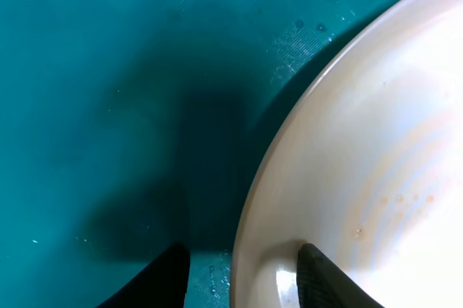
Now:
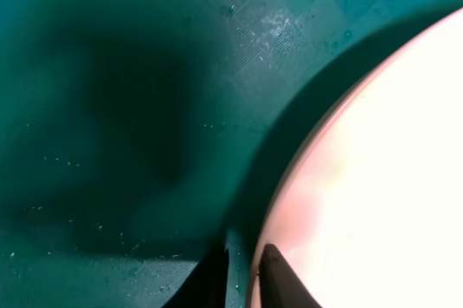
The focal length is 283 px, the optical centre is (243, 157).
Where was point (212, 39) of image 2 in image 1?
[163, 43]
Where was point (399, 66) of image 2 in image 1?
[358, 51]
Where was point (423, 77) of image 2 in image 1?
[390, 61]
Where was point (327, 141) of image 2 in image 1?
[287, 134]
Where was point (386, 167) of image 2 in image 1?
[360, 161]
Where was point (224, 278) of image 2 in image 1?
on the gripper
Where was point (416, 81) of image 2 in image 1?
[382, 66]
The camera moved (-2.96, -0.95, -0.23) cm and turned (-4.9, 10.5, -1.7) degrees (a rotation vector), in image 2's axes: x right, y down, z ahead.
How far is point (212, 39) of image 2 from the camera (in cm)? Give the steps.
In image 1: (163, 43)
Lens distortion: small
Corrected for the turn = (163, 43) rotated by (4.9, -10.5, 1.7) degrees = (103, 0)
Shift in x = 103 - 212 = -109 px
Pixels from centre = 103 - 243 = -140 px
Depth = (focal length * move right - pixels from centre * move ahead) / shift = (283 * (-2.96) - (-140) * (-0.23)) / (-109) = (-837.68 - 32.2) / (-109) = -869.88 / (-109) = 8.0 cm
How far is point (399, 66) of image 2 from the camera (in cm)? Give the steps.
In image 1: (358, 51)
Lens distortion: small
Corrected for the turn = (358, 51) rotated by (4.9, -10.5, 1.7) degrees = (307, 32)
Shift in x = 307 - 399 = -92 px
Pixels from centre = 307 - 243 = 64 px
Depth = (focal length * move right - pixels from centre * move ahead) / shift = (283 * (-2.96) - 64 * (-0.23)) / (-92) = (-837.68 - (-14.72)) / (-92) = -822.96 / (-92) = 8.9 cm
